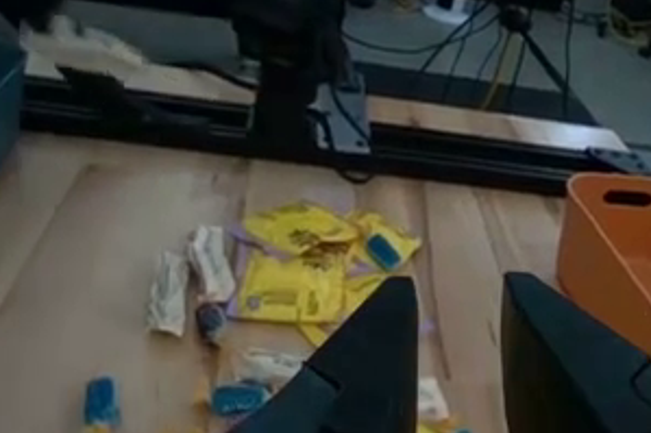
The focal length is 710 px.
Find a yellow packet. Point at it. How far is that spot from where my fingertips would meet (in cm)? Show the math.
Where the fingertips would meet: pixel (443, 304), depth ≈ 10.9 cm
Yellow packet: pixel (297, 225), depth ≈ 54.1 cm
Forward = object depth - fingertip depth = 54.1 - 10.9 = 43.2 cm
Right of the fingertips ≈ -6.9 cm
Down from the fingertips ≈ 1.3 cm
Distance = √(forward² + right² + down²) = √(43.2² + (-6.9)² + 1.3²) = 43.8 cm
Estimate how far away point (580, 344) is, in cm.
8.0
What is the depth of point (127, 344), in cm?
42.8
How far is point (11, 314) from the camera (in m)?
0.429
